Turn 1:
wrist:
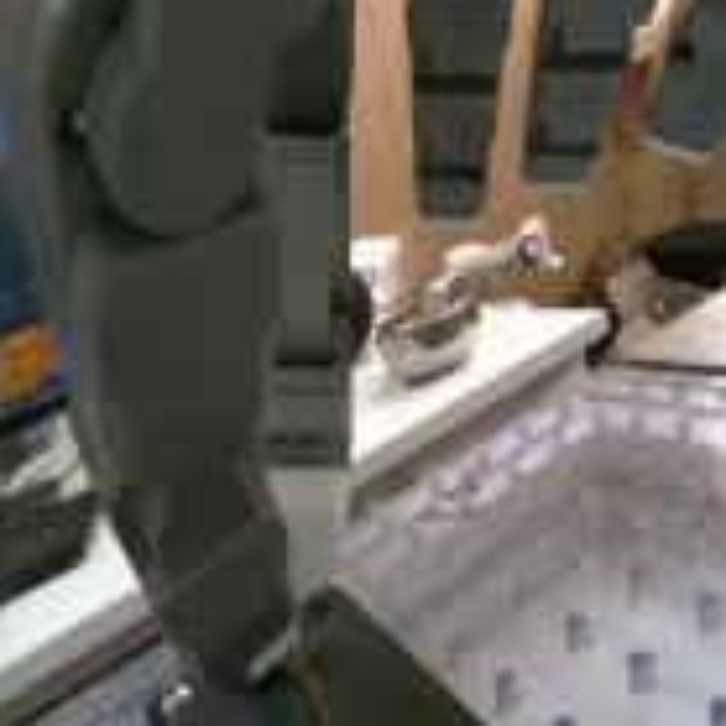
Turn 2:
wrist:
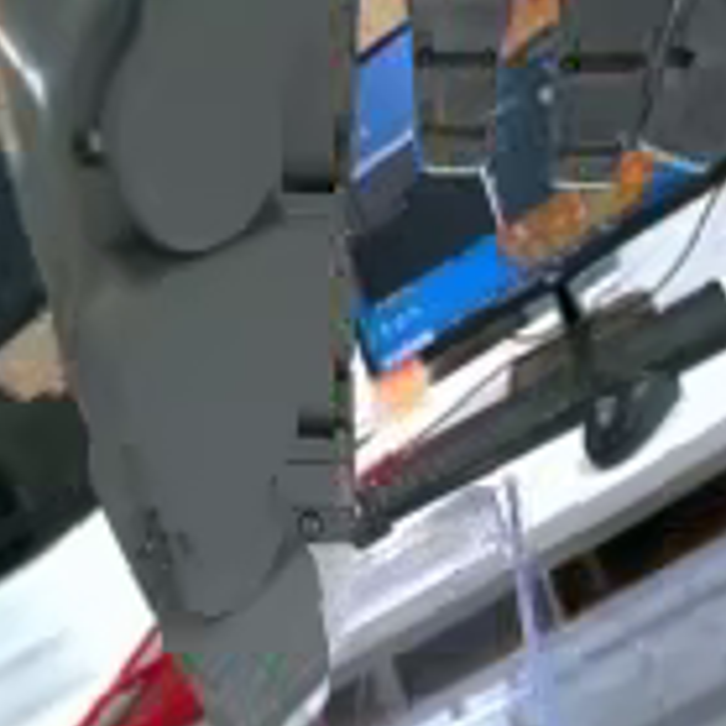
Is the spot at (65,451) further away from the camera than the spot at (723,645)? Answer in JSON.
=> {"estimate": true}
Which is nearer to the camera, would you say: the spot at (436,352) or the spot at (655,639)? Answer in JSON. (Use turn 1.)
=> {"estimate": "spot at (655,639)"}
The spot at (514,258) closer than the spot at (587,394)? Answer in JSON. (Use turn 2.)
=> {"estimate": false}
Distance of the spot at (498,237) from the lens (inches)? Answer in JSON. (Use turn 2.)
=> {"estimate_in": 36.9}
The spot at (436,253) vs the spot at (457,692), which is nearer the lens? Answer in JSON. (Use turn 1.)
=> {"estimate": "spot at (457,692)"}
